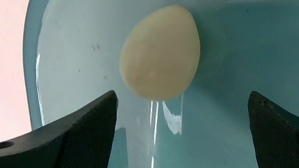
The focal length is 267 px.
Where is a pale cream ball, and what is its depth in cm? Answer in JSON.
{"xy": [160, 53], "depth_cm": 17.1}
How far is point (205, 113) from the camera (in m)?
0.19
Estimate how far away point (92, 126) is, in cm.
10.5
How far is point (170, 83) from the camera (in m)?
0.17
